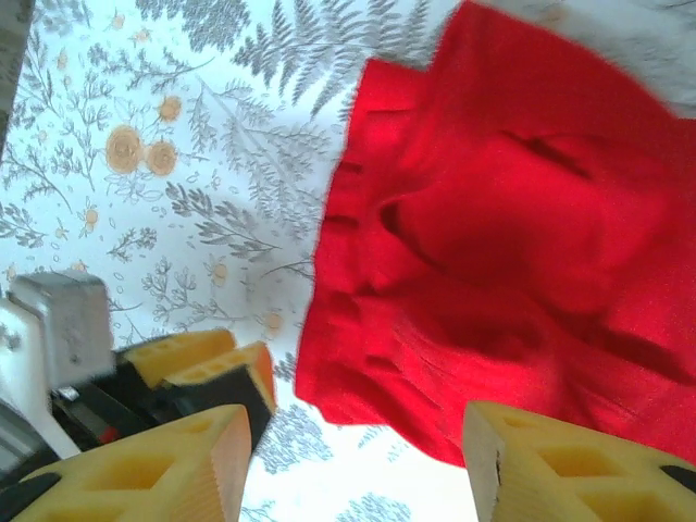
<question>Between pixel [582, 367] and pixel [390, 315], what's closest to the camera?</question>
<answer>The nearer one is pixel [582, 367].</answer>
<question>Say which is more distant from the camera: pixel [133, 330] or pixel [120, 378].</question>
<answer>The more distant is pixel [133, 330].</answer>
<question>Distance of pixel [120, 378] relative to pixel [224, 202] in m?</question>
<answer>My estimate is 0.147 m.</answer>
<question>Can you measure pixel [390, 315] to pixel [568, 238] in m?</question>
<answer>0.102 m</answer>
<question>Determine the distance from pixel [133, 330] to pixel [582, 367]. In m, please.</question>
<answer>0.329 m or so.</answer>
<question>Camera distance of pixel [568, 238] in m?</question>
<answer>About 0.218 m.</answer>
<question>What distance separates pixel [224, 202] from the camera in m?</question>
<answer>About 0.318 m.</answer>
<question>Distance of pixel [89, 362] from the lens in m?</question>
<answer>The camera is 0.173 m from pixel [89, 362].</answer>
